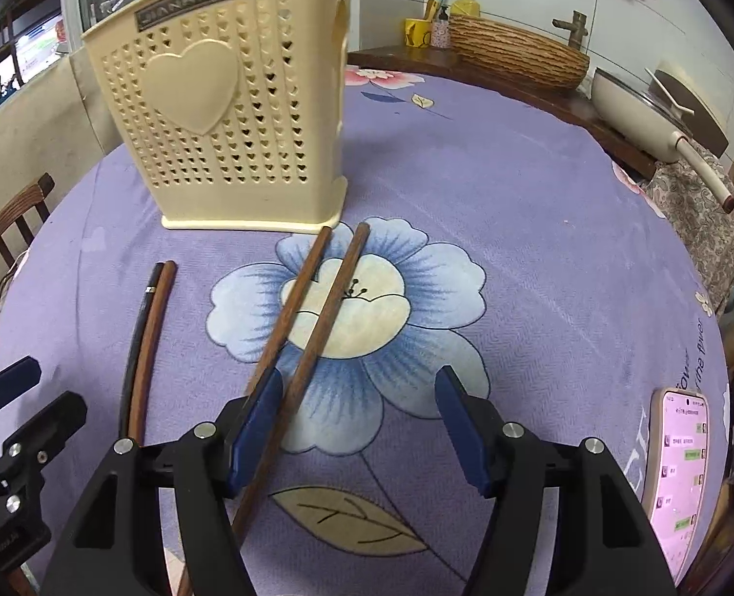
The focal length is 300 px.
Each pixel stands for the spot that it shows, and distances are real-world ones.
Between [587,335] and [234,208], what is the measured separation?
21.9 cm

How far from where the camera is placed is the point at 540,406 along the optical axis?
11.4 cm

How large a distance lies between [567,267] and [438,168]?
123 millimetres

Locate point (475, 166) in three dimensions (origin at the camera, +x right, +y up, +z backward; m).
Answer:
(0.092, 0.111, -0.225)

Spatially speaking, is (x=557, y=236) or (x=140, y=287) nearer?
(x=140, y=287)

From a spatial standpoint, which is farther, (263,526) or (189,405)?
(189,405)

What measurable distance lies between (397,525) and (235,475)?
0.221ft

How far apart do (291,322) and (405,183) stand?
131 mm

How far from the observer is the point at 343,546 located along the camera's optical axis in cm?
8.5

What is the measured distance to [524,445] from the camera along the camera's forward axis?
6.8 centimetres

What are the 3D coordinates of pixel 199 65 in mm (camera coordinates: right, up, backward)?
(-72, 101, -85)

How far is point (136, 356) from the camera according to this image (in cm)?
11.8

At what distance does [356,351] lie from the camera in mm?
132

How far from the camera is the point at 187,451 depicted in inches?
2.44

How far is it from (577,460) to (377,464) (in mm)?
73

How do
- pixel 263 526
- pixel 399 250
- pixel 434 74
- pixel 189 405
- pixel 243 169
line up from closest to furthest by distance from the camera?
pixel 263 526, pixel 189 405, pixel 243 169, pixel 399 250, pixel 434 74

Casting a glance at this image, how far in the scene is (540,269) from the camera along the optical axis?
0.16 meters

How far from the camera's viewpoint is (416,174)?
0.21 metres

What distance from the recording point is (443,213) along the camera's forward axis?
18.6 cm

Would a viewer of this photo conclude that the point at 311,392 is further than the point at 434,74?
No

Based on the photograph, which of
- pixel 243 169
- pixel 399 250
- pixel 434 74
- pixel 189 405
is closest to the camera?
pixel 189 405

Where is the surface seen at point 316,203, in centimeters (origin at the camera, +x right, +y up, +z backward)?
(-2.8, 5.3, -16.0)

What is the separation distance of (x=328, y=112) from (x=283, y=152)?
0.03 m
